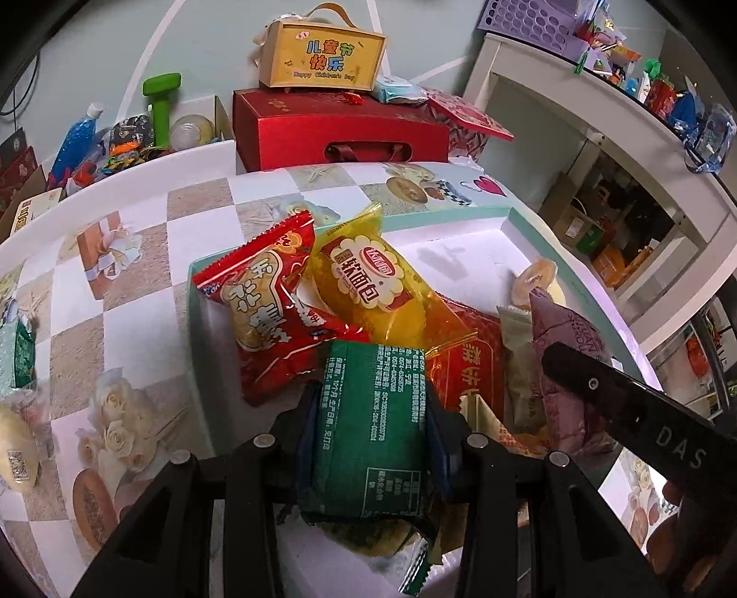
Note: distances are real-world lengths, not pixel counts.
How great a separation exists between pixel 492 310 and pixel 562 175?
159.7 cm

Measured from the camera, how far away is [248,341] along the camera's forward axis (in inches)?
4.39

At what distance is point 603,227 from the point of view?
114.8 centimetres

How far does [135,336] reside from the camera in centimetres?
13.5

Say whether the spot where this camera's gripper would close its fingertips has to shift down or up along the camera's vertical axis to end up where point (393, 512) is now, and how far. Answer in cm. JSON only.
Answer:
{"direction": "down", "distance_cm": 2.8}

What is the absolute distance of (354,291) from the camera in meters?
0.132

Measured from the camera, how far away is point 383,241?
147 millimetres

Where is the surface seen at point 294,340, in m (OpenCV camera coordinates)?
(-0.033, 0.011, 0.125)

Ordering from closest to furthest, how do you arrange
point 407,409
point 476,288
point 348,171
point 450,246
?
point 407,409
point 476,288
point 450,246
point 348,171

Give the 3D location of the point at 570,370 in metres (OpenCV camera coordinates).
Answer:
(0.088, 0.023, 0.098)

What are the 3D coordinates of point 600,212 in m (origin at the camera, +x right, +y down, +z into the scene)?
(1.466, -0.653, 1.230)

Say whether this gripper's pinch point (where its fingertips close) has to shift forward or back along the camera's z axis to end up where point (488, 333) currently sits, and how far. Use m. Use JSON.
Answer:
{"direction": "forward", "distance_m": 0.043}

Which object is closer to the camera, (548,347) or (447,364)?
(548,347)

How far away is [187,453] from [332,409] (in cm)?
5.3

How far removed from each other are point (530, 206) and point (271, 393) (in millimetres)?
1685

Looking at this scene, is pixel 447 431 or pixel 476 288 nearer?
pixel 447 431

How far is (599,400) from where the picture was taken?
3.20 inches

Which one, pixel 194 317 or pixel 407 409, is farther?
pixel 194 317

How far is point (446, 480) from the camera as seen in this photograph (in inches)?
2.62

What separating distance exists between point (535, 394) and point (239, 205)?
259mm

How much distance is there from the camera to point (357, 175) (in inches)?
10.75

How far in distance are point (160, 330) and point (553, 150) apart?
1588mm

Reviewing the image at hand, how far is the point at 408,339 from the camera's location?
134 millimetres

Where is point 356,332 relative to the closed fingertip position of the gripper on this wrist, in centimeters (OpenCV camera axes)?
(-0.4, -2.8, -0.3)

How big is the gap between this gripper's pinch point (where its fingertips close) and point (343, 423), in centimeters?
3.7

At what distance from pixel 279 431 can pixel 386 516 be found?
0.147 feet

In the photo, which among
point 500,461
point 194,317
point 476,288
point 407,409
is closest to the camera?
point 500,461
